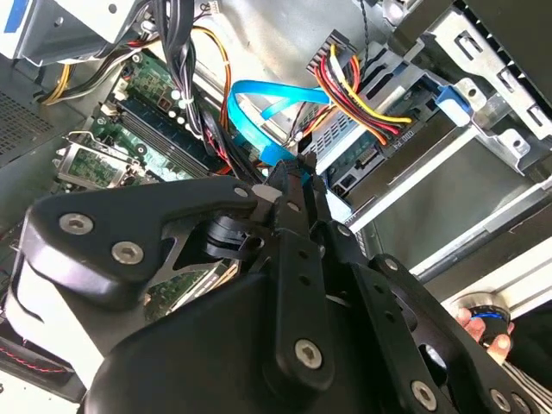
Input: Please give distance of the spot at pixel (88, 178) from the black plug at (406, 136).
Options: 15 cm | 31 cm | 7 cm
Output: 31 cm
Input: What's the range from the camera to the black plug at (406, 136)?
Options: 9 cm | 31 cm | 16 cm | 5 cm
Output: 16 cm
Input: what depth is the spot at pixel (479, 185) at
Options: 12 cm | 22 cm | 69 cm | 39 cm
Output: 22 cm
Input: how far away is the spot at pixel (385, 305) from the camera in this shot
Options: 2 cm | 9 cm | 5 cm
Output: 9 cm
